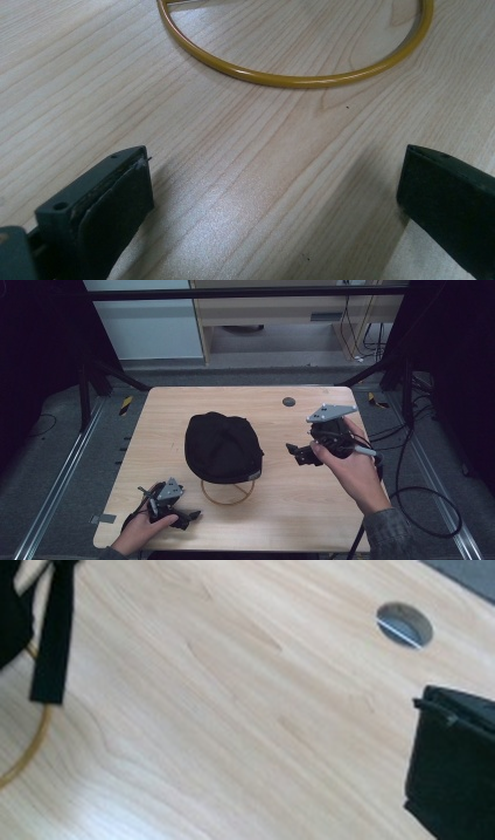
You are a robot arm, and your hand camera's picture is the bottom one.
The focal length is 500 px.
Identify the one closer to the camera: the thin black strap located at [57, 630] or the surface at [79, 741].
thin black strap located at [57, 630]
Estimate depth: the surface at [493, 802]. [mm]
83
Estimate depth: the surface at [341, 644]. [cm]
43.2
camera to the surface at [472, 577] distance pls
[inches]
58.5
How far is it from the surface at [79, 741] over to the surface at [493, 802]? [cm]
28.6
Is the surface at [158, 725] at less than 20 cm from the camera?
nope
